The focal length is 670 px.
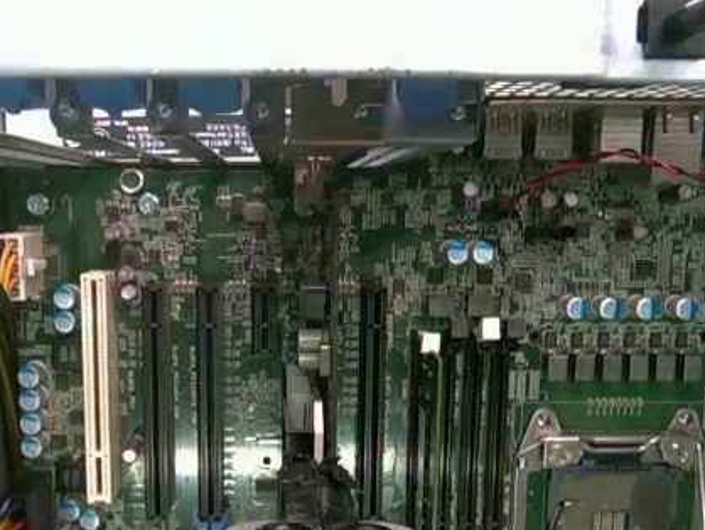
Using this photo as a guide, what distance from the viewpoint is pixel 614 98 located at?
22.4 cm

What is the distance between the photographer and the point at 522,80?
10.4cm

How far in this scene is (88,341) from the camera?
0.233m

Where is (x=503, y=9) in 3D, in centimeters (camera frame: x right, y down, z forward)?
(2.2, -3.7, 10.0)

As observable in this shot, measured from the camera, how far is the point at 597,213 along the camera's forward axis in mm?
262

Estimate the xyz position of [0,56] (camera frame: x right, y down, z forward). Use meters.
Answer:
(-0.051, -0.031, 0.092)

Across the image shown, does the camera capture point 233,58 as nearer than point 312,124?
Yes

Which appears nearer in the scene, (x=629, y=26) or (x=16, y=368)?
(x=629, y=26)

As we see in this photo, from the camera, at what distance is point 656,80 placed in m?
0.105

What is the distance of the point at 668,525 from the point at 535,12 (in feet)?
0.800

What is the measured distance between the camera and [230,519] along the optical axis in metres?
0.255

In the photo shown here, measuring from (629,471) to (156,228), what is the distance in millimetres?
207

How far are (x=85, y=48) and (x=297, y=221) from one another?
0.159m

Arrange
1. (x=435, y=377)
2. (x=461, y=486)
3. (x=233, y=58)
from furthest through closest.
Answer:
(x=461, y=486)
(x=435, y=377)
(x=233, y=58)

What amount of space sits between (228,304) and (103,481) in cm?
8.1

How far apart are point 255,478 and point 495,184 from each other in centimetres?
14.5

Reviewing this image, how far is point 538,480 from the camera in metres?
0.267

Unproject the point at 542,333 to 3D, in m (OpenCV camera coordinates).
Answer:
(0.072, 0.026, 0.264)

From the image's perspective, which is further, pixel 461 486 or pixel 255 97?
pixel 461 486

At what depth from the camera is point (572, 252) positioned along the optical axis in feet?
0.860

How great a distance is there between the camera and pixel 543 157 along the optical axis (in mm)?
242

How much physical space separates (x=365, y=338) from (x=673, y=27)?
0.169m

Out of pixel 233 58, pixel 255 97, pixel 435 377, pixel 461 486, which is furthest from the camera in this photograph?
pixel 461 486
